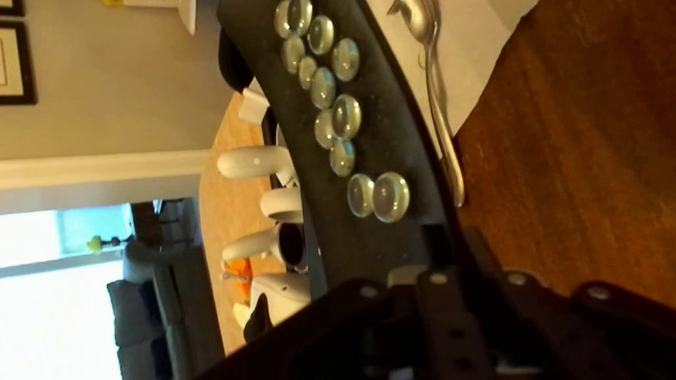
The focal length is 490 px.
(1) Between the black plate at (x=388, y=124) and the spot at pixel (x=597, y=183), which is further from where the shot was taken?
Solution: spot at pixel (x=597, y=183)
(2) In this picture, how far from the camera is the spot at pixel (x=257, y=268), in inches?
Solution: 35.0
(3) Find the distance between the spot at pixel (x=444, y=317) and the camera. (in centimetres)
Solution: 10.1
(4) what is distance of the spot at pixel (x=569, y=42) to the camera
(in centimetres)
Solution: 31.6
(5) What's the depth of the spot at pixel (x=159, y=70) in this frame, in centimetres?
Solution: 227.9
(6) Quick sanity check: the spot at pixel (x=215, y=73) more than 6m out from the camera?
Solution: no
